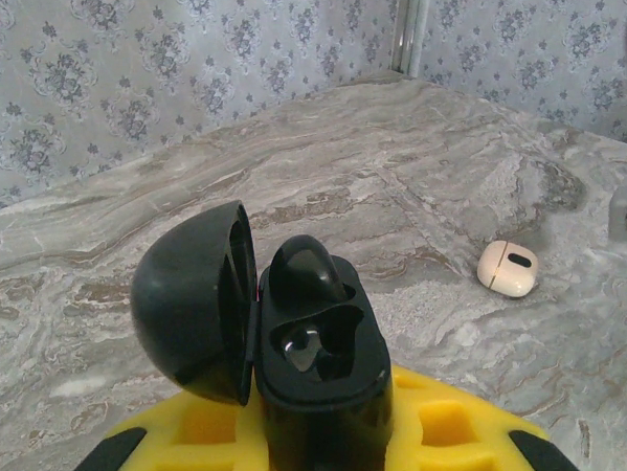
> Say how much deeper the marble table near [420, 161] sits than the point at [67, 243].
123 millimetres.
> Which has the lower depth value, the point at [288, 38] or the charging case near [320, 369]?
The charging case near [320, 369].
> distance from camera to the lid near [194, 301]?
55 millimetres.
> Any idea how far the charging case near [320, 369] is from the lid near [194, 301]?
24 millimetres.
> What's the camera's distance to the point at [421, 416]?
67 millimetres.
